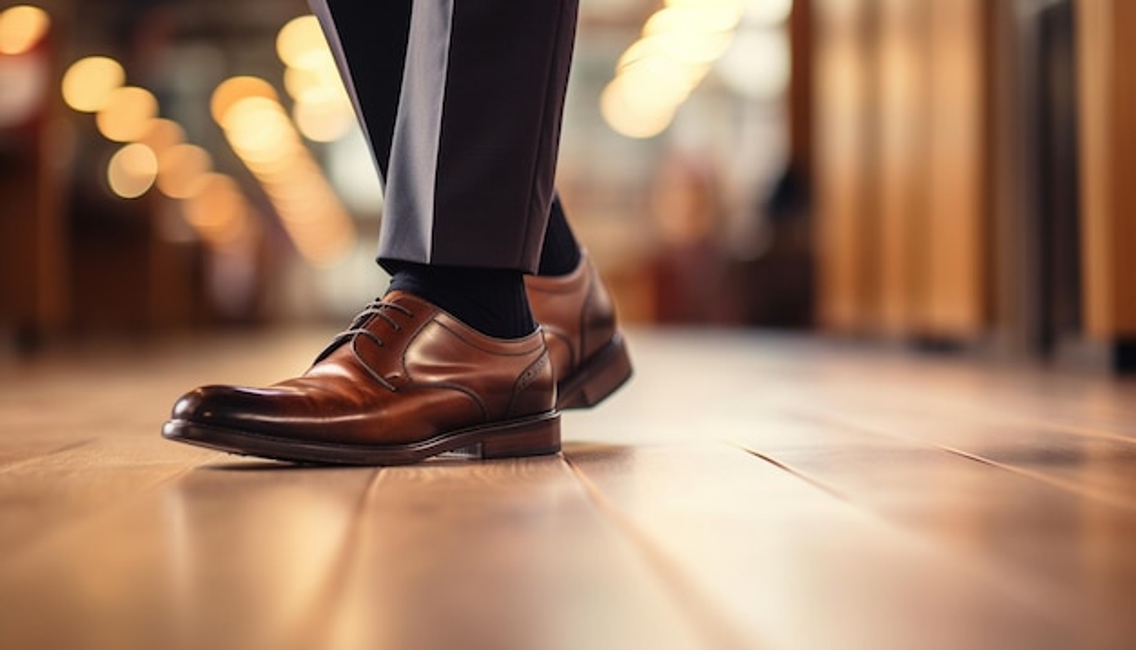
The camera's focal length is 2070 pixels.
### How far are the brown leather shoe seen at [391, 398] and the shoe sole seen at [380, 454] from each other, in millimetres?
42 millimetres

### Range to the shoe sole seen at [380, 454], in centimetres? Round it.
149 centimetres

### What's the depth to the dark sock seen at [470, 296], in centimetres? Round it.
156 centimetres

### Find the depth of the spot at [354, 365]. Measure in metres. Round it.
1.52 metres

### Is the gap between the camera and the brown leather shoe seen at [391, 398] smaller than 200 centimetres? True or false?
true

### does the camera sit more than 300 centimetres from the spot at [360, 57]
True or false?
false

